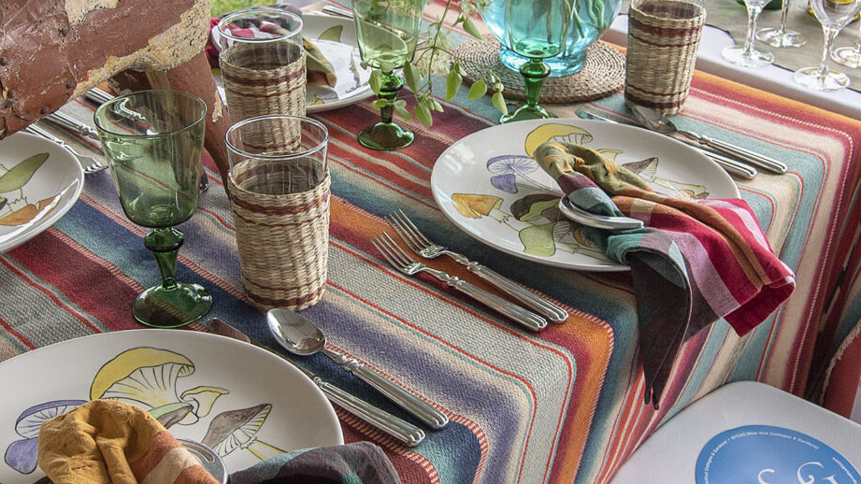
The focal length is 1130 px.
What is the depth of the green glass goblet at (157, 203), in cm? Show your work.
Edge pixels: (151, 90), (154, 327)
Physical span ≈ 19.6 cm
Span in pixels = √((154 − 151)² + (327 − 90)²) = 237 px
Depth = focal length × physical span / span in pixels = 1130 × 19.6 / 237 = 93.5 cm
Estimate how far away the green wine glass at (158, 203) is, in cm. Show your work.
Edge pixels: (152, 89), (156, 327)
Physical span ≈ 19.7 cm
Span in pixels = √((156 − 152)² + (327 − 89)²) = 238 px
Depth = focal length × physical span / span in pixels = 1130 × 19.7 / 238 = 93.5 cm
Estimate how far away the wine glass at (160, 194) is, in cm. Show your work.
Edge pixels: (152, 89), (157, 326)
Physical span ≈ 19.6 cm
Span in pixels = √((157 − 152)² + (326 − 89)²) = 237 px
Depth = focal length × physical span / span in pixels = 1130 × 19.6 / 237 = 93.5 cm
